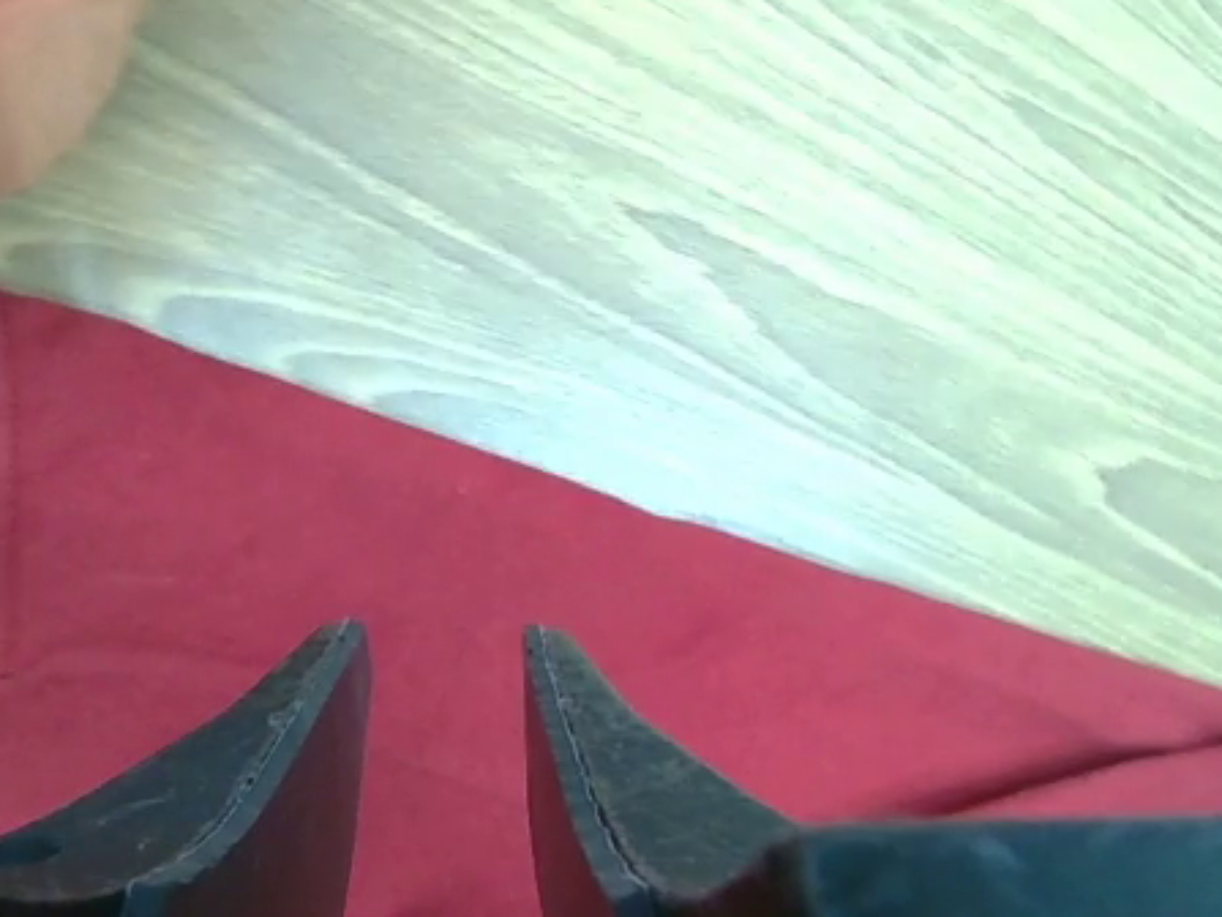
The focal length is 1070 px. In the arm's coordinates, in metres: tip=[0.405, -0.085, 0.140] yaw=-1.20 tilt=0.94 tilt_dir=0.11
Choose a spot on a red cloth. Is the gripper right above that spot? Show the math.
Red cloth: at (287, 544)
Spot straight below the gripper: (303, 603)
Offset right in the image ~ -0.003 m
Offset up in the image ~ 0.014 m
Image right, in the arm's axes = (cos(yaw), sin(yaw)) = (cos(-1.20), sin(-1.20)) = (0.362, -0.932)
Image up, in the arm's axes = (-sin(yaw), cos(yaw)) = (0.932, 0.362)
Move = offset right * image right + offset up * image up = -0.003 * (0.362, -0.932) + 0.014 * (0.932, 0.362) = (0.012, 0.008) m
New position = tip + move = (0.405, -0.085) + (0.012, 0.008) = (0.417, -0.077) m
Length of the move = sqrt(0.012**2 + 0.008**2) = 0.014 m
Lined up (within 0.02 m)? 0.014 < 0.02, so yes
